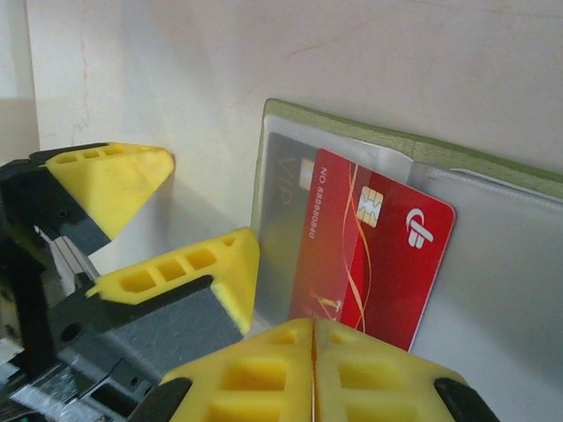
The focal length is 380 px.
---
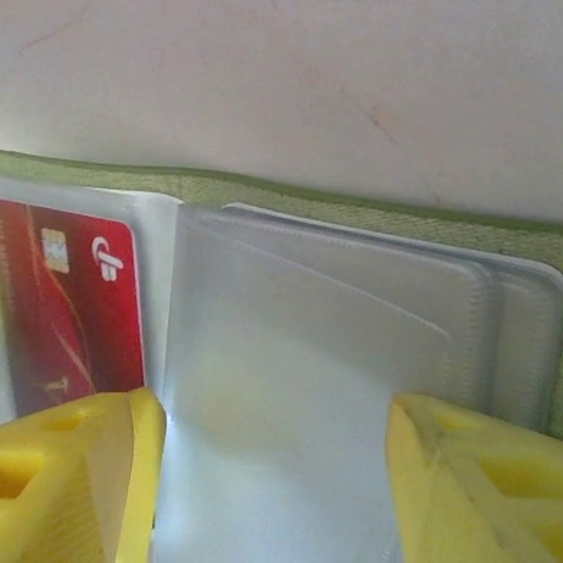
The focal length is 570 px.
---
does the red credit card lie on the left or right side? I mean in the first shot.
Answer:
Right
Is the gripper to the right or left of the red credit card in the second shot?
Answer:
Right
